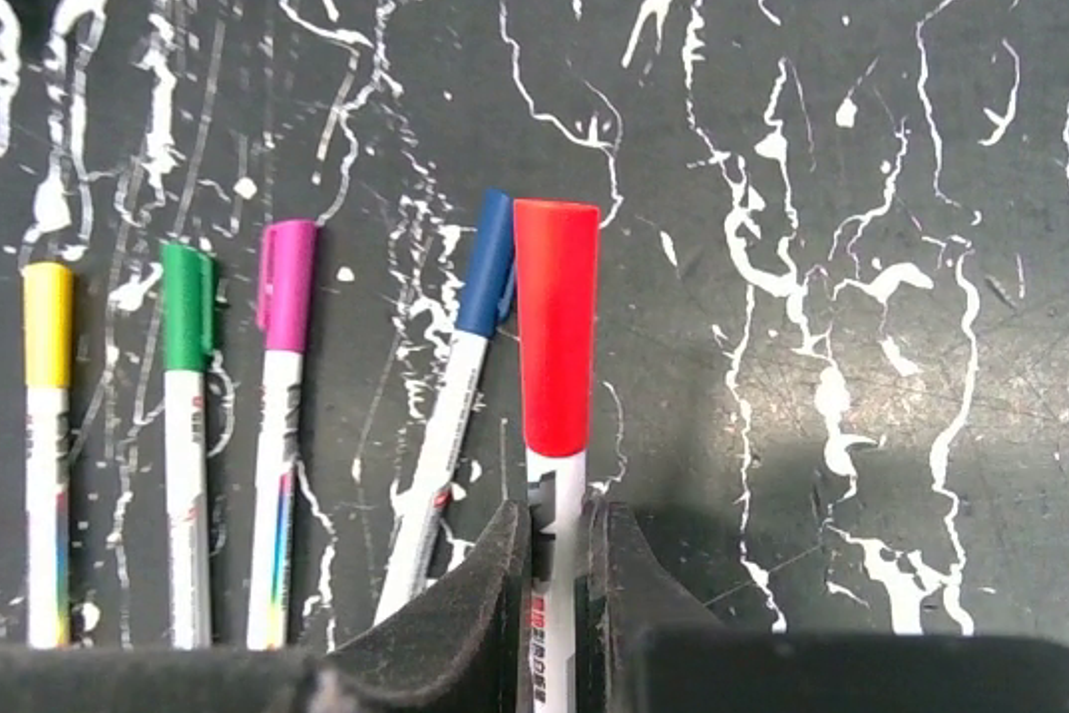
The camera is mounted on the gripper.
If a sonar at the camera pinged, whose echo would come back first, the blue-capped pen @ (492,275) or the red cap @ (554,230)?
the red cap
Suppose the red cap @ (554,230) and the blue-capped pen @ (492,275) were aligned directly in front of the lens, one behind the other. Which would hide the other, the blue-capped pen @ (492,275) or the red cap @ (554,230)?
the red cap
